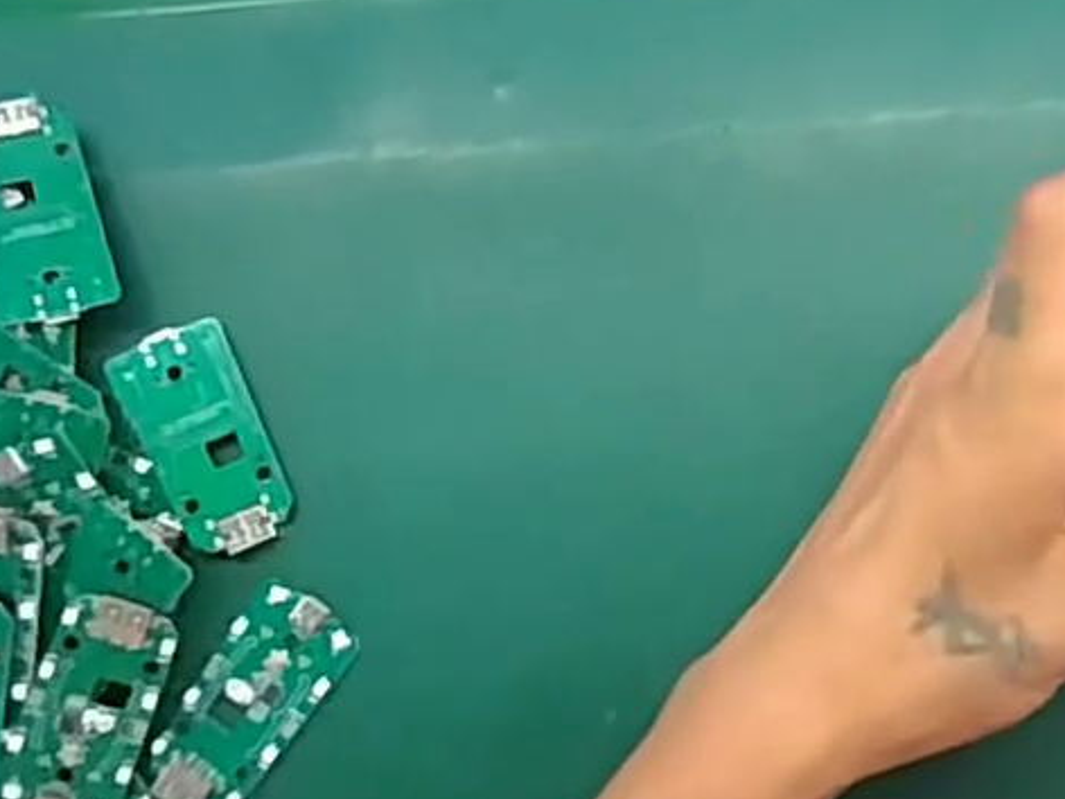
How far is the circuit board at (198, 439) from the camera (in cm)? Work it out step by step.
Opposite edges: (149, 333), (246, 556)
Physical size ≈ 6.6 cm
Apparent size = √((246 − 149)² + (556 − 333)²) = 243 px
Focal length ≈ 1300 px
Depth = focal length × physical size / apparent size = 1300 × 6.6 / 243 = 35.3 cm
